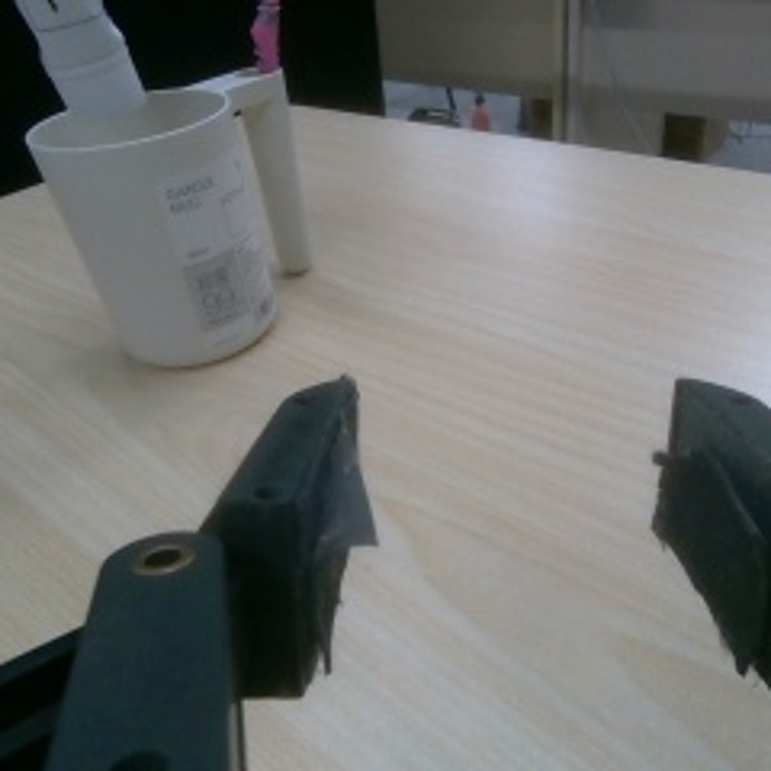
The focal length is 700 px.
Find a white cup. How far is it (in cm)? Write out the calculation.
Pixel: (146, 171)
Opposite edges: (83, 252), (253, 206)
Size in pixels = sqrt((253 - 83)^2 + (252 - 206)^2) = 176 px
Real size ≈ 6.7 cm
Depth = focal length * real size / size in pixels = 700 * 6.7 / 176 = 26.6 cm
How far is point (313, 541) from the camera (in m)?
0.076
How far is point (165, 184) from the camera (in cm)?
25.0
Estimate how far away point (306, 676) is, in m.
0.076
